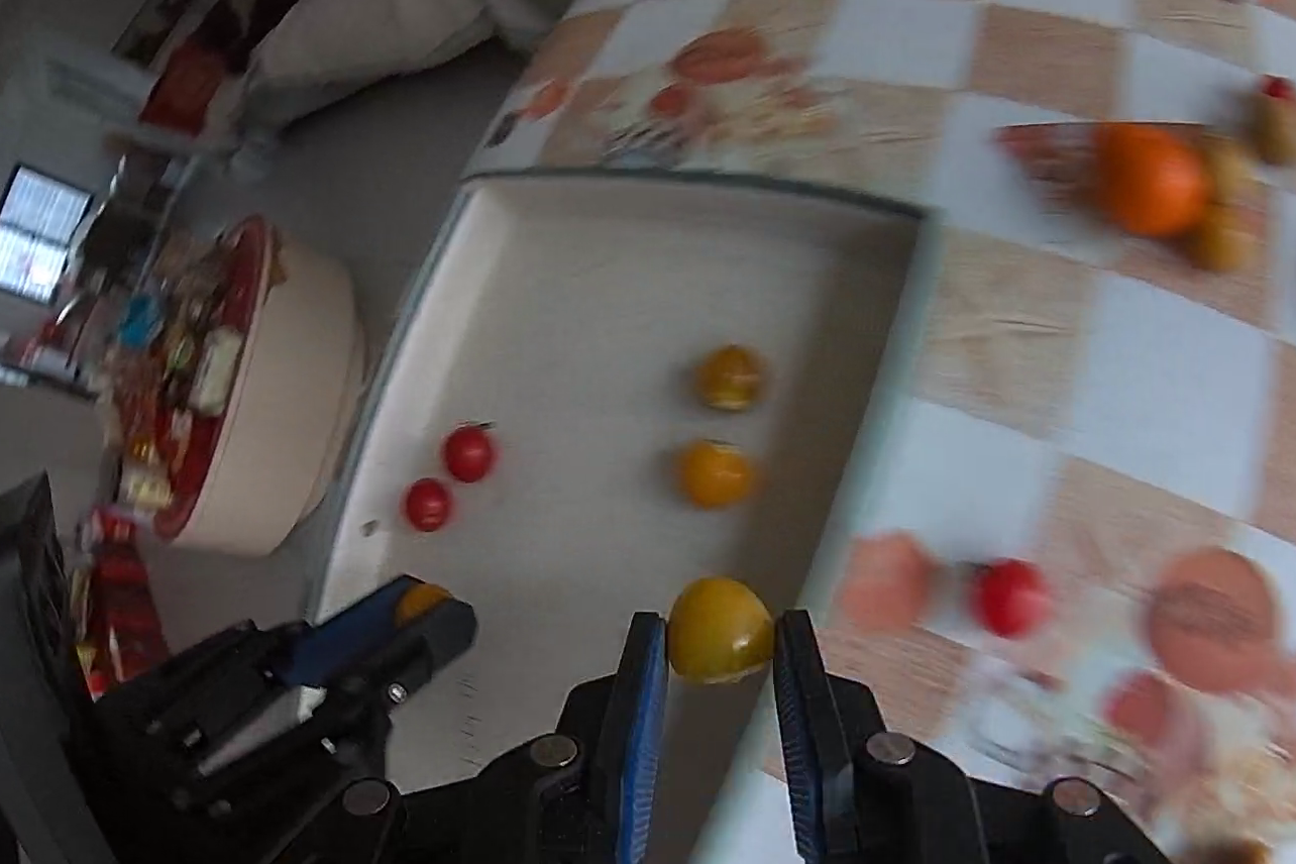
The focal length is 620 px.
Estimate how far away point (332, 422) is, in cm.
111.4
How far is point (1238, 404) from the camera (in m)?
0.139
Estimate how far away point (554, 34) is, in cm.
30.5
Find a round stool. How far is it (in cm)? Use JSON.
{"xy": [258, 395], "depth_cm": 92.7}
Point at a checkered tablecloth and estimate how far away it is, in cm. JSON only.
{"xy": [1137, 415], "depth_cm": 15.4}
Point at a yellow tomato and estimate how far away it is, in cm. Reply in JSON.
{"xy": [720, 629], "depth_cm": 11.6}
